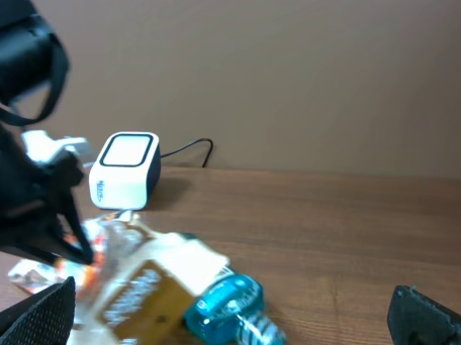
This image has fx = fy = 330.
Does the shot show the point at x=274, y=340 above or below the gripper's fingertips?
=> Below
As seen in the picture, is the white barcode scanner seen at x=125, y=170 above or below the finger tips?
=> Above
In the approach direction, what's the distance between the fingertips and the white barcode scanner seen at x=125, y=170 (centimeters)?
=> 37 cm
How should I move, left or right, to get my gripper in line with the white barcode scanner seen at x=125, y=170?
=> Left
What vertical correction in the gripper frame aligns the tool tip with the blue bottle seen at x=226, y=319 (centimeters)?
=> 14 cm down
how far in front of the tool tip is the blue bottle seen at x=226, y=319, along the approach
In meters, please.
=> 0.12 m
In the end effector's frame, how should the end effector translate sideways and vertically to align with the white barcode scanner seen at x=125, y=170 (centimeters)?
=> 16 cm to the left, then 12 cm down
